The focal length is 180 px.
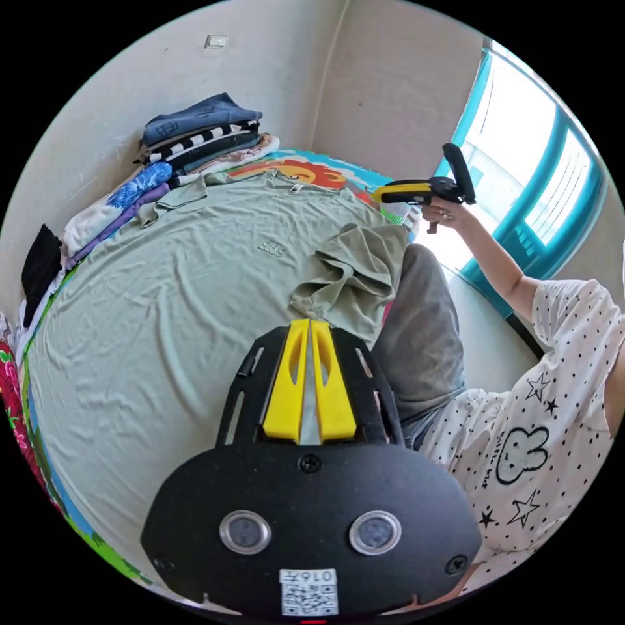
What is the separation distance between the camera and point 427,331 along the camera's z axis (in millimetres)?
459

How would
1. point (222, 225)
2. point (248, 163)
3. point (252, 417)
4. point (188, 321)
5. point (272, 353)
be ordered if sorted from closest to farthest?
point (252, 417) → point (272, 353) → point (188, 321) → point (222, 225) → point (248, 163)

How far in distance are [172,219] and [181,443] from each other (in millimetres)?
526

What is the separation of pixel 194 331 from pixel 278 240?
0.239 m

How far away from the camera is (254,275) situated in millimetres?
307

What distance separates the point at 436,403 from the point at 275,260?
58.0 cm

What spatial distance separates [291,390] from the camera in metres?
0.076

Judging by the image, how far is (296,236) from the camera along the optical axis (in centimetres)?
37.2

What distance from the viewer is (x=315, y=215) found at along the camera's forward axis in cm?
42.0

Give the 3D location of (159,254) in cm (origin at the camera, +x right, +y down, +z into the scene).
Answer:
(-35.1, -14.6, 31.0)

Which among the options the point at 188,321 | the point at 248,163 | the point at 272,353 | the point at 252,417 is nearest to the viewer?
the point at 252,417

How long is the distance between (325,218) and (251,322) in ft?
1.059

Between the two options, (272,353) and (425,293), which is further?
(425,293)

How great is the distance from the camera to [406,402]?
0.503 metres

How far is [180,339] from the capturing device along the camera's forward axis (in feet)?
0.774

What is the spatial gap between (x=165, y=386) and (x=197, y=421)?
7.1cm

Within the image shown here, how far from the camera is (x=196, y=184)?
1.490 feet

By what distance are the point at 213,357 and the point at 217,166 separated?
2.690 ft

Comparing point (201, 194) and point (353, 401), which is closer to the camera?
point (353, 401)

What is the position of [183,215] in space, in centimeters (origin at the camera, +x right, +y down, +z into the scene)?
(-36.3, -28.6, 38.1)

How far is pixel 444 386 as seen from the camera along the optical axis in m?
0.452

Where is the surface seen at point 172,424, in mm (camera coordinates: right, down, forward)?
(-195, 143, 179)
